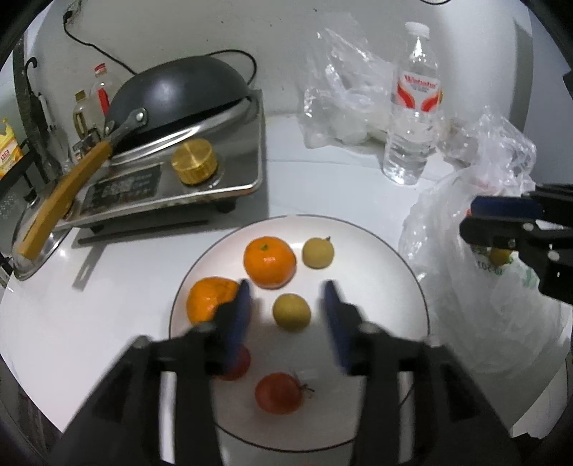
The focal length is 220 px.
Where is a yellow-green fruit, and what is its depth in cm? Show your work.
Location: (291, 311)
Endpoints: (274, 318), (309, 306)
Size in pixels = sqrt((309 - 274)^2 + (318 - 306)^2) = 37 px
True size ≈ 2.4 cm
Distance from the camera = focal length * true size / size in pixels = 220 * 2.4 / 37 = 14.3 cm
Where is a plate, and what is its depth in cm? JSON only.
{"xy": [387, 272], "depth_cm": 15.5}
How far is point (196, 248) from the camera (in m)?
0.217
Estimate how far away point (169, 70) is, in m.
0.236
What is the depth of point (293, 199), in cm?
26.1
